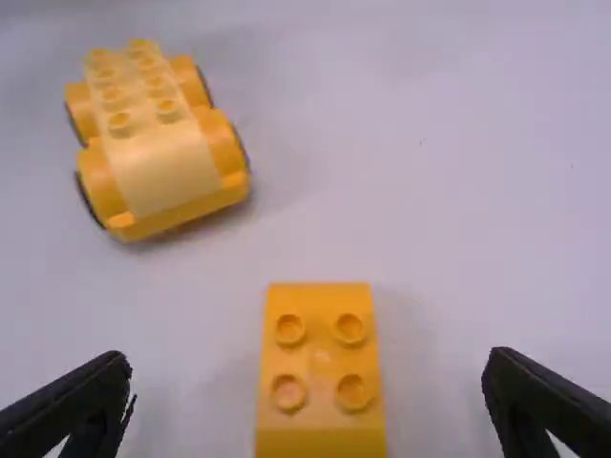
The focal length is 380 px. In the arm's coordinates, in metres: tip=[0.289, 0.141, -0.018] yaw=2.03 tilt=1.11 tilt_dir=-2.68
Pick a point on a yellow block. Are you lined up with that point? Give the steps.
Yellow block: at (321, 400)
Spot straight below the gripper: (309, 371)
Error right in the picture ≈ 0.003 m
Error up in the picture ≈ -0.008 m
Picture right, in the arm's axes = (cos(yaw), sin(yaw)) = (cos(2.03), sin(2.03)) = (-0.443, 0.896)
Picture up, in the arm's axes = (-sin(yaw), cos(yaw)) = (-0.896, -0.443)
Move = error right * picture right + error up * picture up = 0.003 * (-0.443, 0.896) + (-0.008) * (-0.896, -0.443) = (0.006, 0.006) m
New position = tip + move = (0.289, 0.141) + (0.006, 0.006) = (0.295, 0.147) m
Length of the move = sqrt(0.006^2 + 0.006^2) = 0.008 m
Lined up (within 0.02 m)? 0.008 < 0.02, so yes
